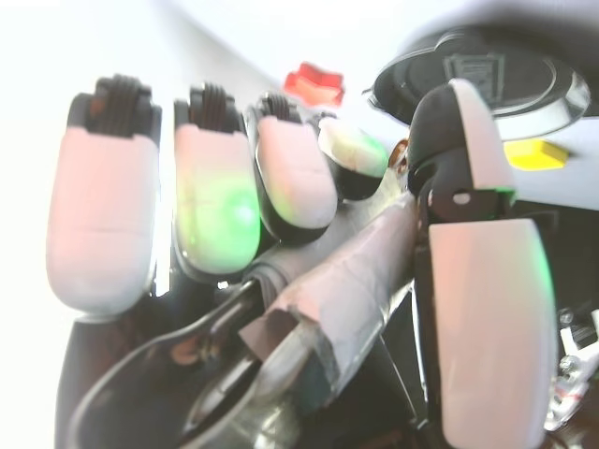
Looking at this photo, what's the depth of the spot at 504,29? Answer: 163 millimeters.
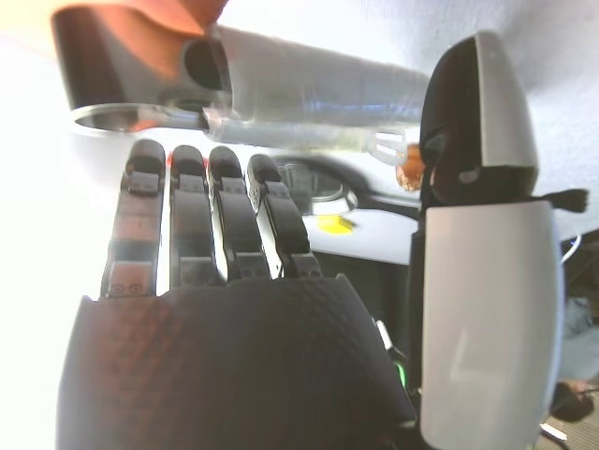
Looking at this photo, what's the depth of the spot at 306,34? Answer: 186 millimeters.
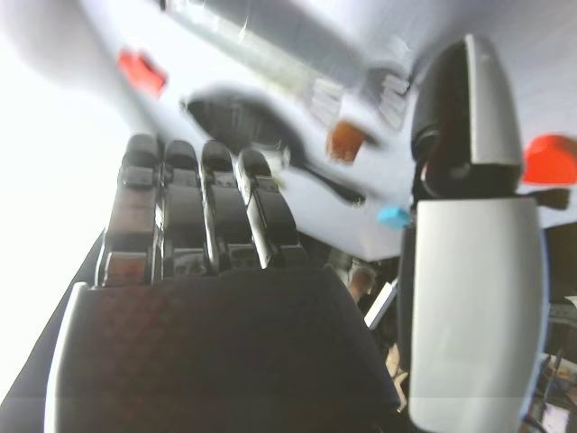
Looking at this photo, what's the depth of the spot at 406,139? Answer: 315 millimeters.
